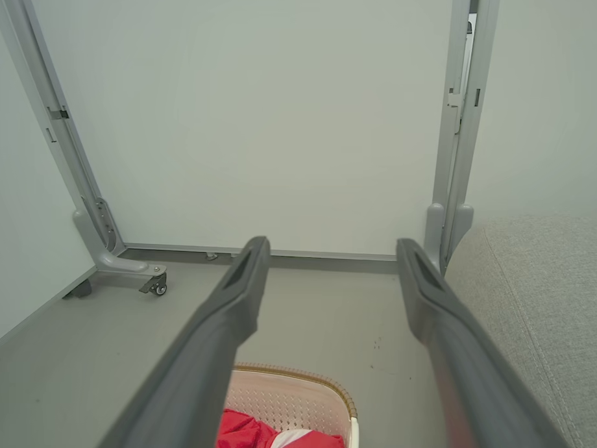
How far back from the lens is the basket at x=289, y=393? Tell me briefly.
Close to 50 cm.
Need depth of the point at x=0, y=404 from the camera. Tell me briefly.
The point at x=0, y=404 sits about 67 cm away.
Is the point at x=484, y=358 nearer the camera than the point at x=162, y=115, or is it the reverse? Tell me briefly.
The closer one is the point at x=484, y=358.
